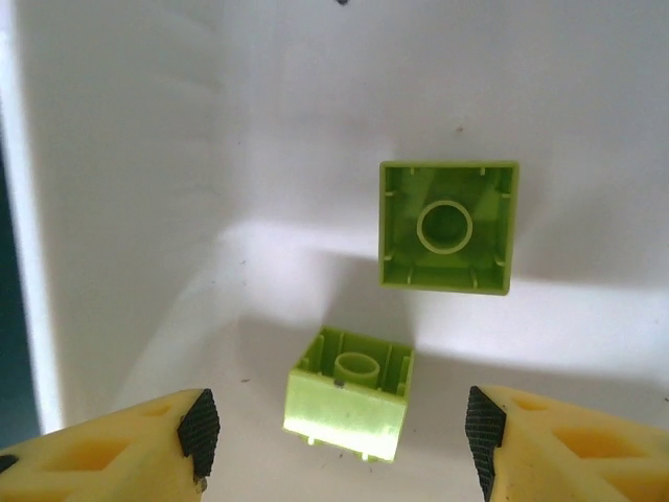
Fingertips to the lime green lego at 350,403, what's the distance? About 0.4 inches.
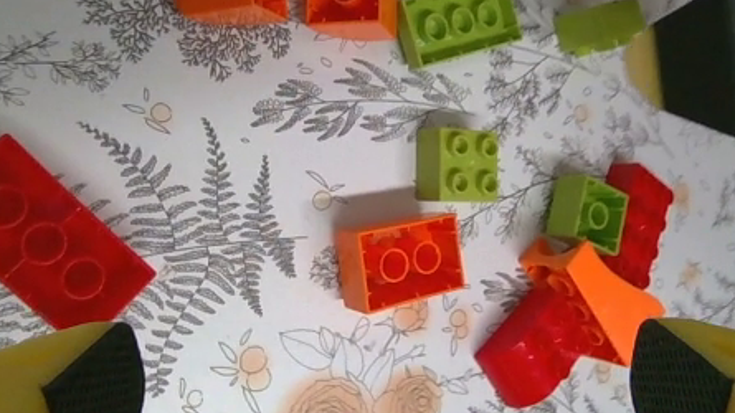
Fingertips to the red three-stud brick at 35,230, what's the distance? About 5.7 inches.
